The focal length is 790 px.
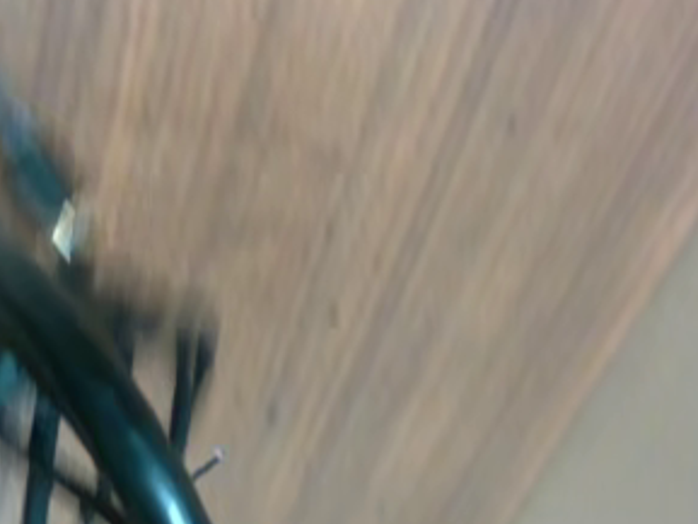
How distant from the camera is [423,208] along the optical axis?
330mm

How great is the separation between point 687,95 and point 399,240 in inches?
6.92

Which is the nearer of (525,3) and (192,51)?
(192,51)

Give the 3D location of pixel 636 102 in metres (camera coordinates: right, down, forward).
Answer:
(0.129, -0.072, 0.385)

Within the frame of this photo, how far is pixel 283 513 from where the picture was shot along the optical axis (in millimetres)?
390

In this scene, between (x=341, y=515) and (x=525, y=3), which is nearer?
(x=525, y=3)

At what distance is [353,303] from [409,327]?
0.045 metres

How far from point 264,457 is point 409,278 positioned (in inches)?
4.11

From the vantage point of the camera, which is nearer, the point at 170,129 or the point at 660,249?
the point at 170,129

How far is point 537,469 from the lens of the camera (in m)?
0.553

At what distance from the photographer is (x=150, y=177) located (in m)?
0.240

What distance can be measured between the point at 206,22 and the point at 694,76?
27.1 centimetres

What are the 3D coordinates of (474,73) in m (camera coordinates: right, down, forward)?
(0.046, -0.070, 0.308)

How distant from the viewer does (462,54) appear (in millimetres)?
299

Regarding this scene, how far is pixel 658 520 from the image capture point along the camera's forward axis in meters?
0.502

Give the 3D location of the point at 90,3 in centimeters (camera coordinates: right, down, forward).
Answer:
(-6.8, -6.8, 20.1)

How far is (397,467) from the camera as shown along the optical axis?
0.436 metres

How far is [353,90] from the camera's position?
0.899 feet

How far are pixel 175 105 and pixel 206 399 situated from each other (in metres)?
0.128

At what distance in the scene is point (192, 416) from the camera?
0.310m

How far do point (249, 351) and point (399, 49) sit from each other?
12.6 cm

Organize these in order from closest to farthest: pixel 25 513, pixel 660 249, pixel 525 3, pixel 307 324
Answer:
pixel 25 513 < pixel 525 3 < pixel 307 324 < pixel 660 249

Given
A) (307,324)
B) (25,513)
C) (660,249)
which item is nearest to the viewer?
(25,513)
